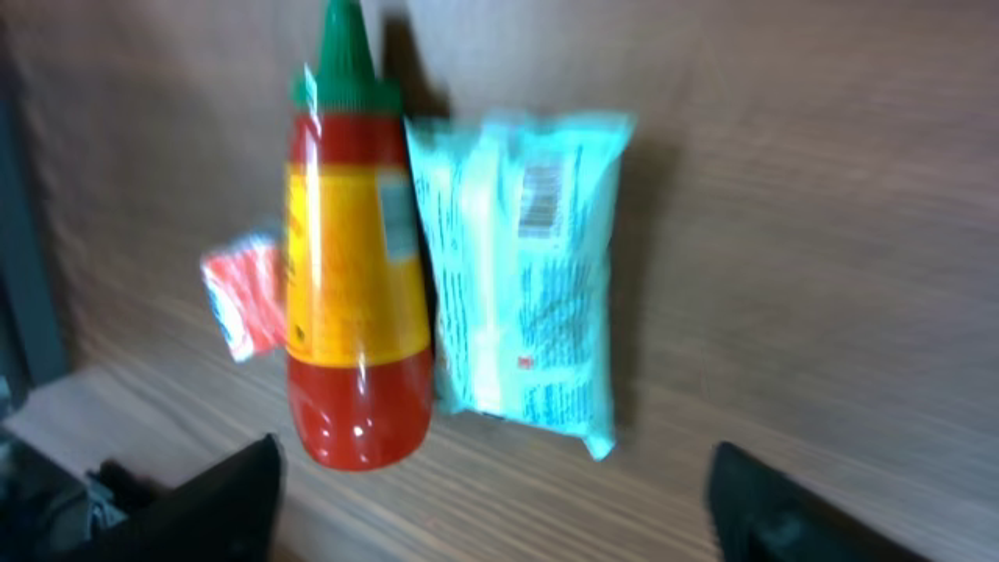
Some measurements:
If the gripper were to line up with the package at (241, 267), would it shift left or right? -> left
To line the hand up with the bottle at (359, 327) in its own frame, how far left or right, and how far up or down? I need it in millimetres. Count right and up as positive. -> [-51, -24]
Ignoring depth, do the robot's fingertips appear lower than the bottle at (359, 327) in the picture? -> yes
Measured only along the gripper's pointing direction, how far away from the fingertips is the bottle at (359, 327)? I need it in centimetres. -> 9.4
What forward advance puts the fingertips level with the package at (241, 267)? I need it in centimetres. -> 14.9
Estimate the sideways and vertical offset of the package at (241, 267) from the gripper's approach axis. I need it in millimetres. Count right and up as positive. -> [-122, -24]
